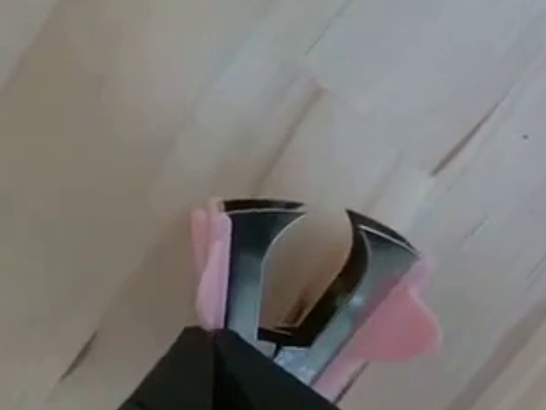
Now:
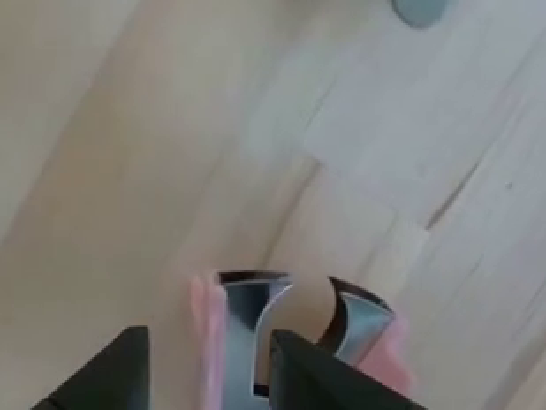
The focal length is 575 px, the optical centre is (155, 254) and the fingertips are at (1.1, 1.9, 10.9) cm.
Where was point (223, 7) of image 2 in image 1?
out of view
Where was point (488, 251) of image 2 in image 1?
[497, 206]
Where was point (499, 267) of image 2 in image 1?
[506, 224]
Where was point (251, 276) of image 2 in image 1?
[261, 204]
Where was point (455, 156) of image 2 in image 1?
[470, 97]
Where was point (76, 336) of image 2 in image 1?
[51, 255]
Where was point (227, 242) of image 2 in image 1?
[216, 168]
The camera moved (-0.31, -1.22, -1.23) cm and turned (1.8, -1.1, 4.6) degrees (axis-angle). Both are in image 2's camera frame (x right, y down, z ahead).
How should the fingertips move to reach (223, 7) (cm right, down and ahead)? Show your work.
Same point in image 1: out of view, so can't triangulate
Depth ≈ 12.3 cm
Right of the camera = (x - centre x) × depth / focal length = (223 - 155) × 12.3 / 575 = 1.5 cm
Down from the camera = (y - centre y) × depth / focal length = (7 - 254) × 12.3 / 575 = -5.3 cm
Offset = (right, down, depth) - fingertips = (1.5, -5.3, 12.3) - (1.1, 1.9, 10.9) = (0.4, -7.2, 1.4) cm
Is that point where the fingertips would close? no
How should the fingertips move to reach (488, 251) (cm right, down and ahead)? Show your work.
Same point in image 1: (497, 206)
Lens distortion: small
With the camera's turn undone = (497, 206) rotated by (-1.8, 1.1, -4.6) degrees = (507, 196)
Parallax in y = 196 - 251 = -55 px
Pixels from centre = 196 - 254 = -58 px
Depth = (focal length × move down - pixels from centre × move ahead) / parallax = (575 × (-1.22) - (-58) × (-1.23)) / (-55) = (-701.5 - 71.34) / (-55) = -772.84 / (-55) = 14.1 cm
Right of the camera = (x - centre x) × depth / focal length = (488 - 155) × 14.1 / 575 = 8.2 cm
Down from the camera = (y - centre y) × depth / focal length = (251 - 254) × 14.1 / 575 = -0.1 cm
Offset = (right, down, depth) - fingertips = (8.2, -0.1, 14.1) - (1.1, 1.9, 10.9) = (7.1, -2.0, 3.2) cm
Is that point where the fingertips would close? no
